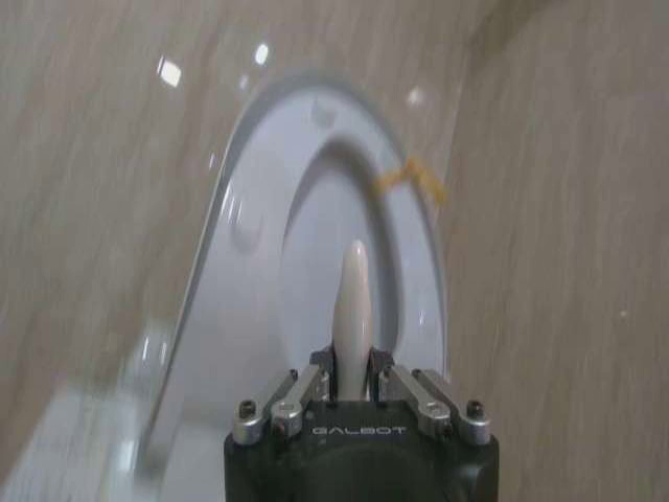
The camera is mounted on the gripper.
**Find the difference in distance from the camera, the spot at (510, 89) versus the spot at (572, 243). Reply in plain English.**
Roughly 24.2 centimeters farther from the camera.

**Say the depth of the spot at (48, 188). Reply in plain English.**
Depth: 56.6 centimeters.

**Looking at this photo, what's the depth of the spot at (563, 22)? Reply in plain English.**
Its depth is about 85.9 centimeters.

**I want to know how far the spot at (614, 387) is from the camera. Reply in plain English.**
Depth: 57.4 centimeters.

**the camera and the spot at (502, 283) less than 200 centimeters apart? Return a boolean.**
true

**Distance between the spot at (502, 283) and the spot at (614, 387) please
Reply in plain English.**
26.9 centimeters or so.

**Find the depth of the spot at (167, 38). Reply in plain English.**
66.5 centimeters, roughly.

**Estimate the true distance between the spot at (167, 38) and the spot at (510, 89). Reply in plain English.**
I'd say 86.5 centimeters.

